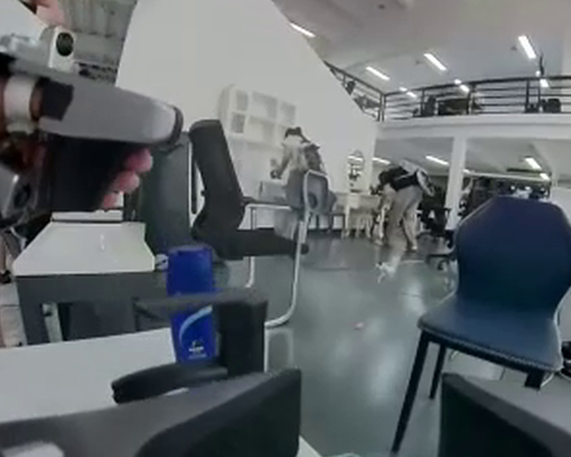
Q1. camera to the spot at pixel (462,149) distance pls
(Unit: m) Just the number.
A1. 5.268

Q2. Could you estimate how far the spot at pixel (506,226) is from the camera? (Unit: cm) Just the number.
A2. 82.0

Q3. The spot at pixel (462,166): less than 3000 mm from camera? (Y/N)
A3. N

